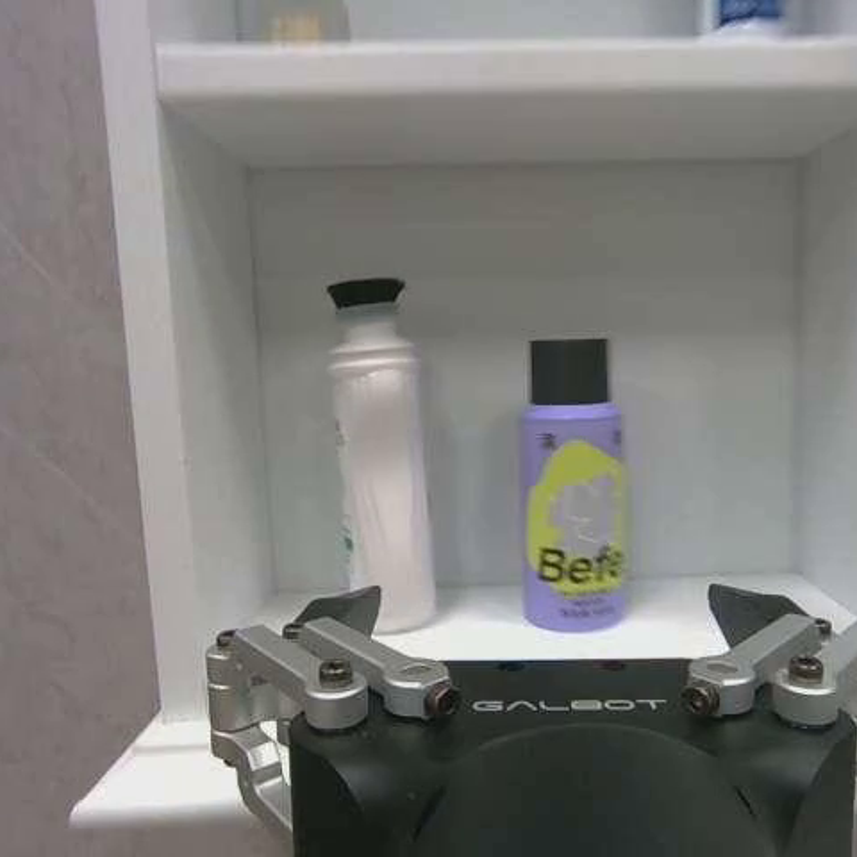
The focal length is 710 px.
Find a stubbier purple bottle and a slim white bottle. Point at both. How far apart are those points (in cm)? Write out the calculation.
Stubbier purple bottle: at (574, 486), depth ≈ 28.6 cm
Slim white bottle: at (382, 479), depth ≈ 28.9 cm
Difference across the image ≈ 7.8 cm
Depth difference = 28.9 - 28.6 = 0.3 cm
Straight-line distance = √(difference across the image² + depth difference²) = √(7.8² + 0.3²) = 7.8 cm
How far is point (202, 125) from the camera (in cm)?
26.6
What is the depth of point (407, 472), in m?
0.294
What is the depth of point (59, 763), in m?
0.373
